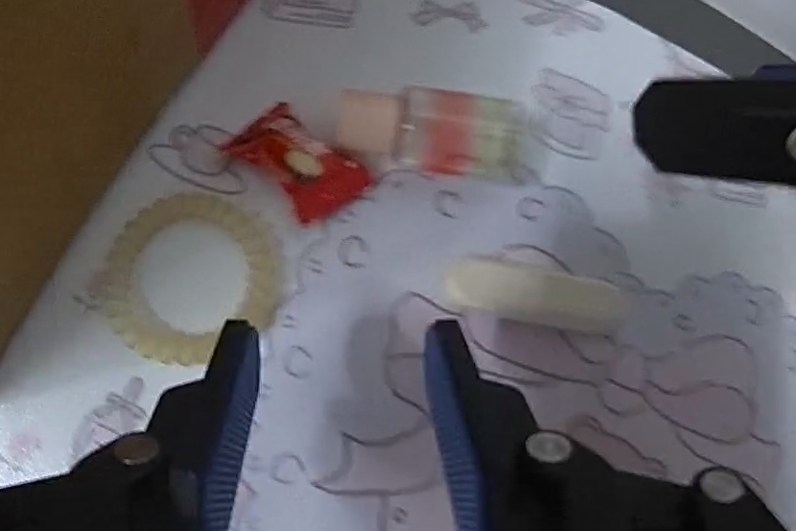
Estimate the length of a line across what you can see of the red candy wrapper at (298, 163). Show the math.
Physical size ~ 3.9 cm
Endpoints: (252, 122), (346, 206)
Size in pixels = sqrt((346 - 252)**2 + (206 - 122)**2) = 126 px
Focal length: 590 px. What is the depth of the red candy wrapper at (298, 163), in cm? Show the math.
Distance from the camera = focal length * physical size / size in pixels = 590 * 3.9 / 126 = 18.3 cm
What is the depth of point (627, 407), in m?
0.162
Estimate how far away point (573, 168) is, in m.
0.197
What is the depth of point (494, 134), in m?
0.182
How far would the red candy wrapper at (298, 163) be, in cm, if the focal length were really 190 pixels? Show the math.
Distance from the camera = focal length * physical size / size in pixels = 190 * 3.9 / 126 = 5.9 cm
